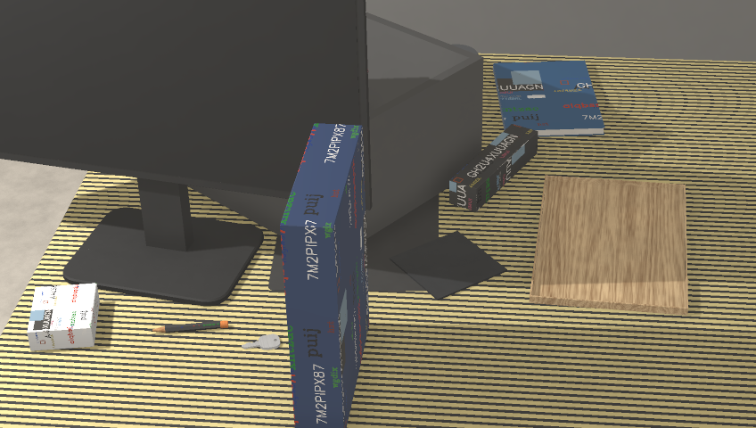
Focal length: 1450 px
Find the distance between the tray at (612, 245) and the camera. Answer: 1.83 meters
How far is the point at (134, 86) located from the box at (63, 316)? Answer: 0.28 meters
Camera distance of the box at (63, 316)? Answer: 1.69 meters
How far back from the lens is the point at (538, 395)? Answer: 1.60 meters
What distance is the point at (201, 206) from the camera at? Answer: 1.94 meters
